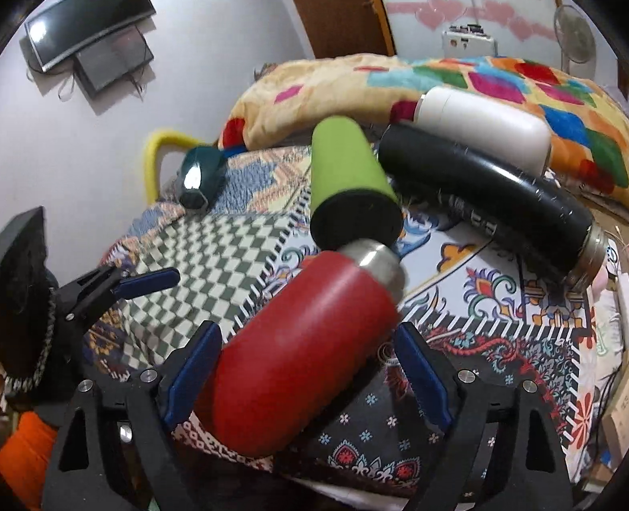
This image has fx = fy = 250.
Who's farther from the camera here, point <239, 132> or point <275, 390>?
point <239, 132>

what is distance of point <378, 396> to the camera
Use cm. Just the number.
12.3

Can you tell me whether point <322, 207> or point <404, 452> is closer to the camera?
point <404, 452>

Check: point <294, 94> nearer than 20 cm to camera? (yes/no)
no

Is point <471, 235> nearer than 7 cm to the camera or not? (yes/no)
no

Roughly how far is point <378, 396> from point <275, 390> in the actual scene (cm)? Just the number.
6.8

